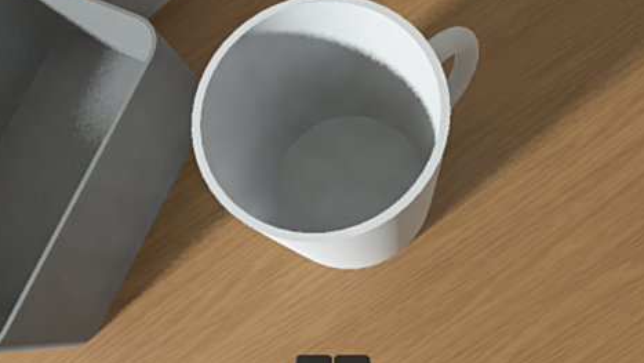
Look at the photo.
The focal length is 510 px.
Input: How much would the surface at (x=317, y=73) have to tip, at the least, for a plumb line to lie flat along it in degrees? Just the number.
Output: 1
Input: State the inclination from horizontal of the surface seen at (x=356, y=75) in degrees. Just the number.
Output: 89
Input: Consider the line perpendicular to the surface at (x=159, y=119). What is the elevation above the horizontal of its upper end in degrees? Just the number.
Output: 0
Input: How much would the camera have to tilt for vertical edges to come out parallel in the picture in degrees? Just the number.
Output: 72
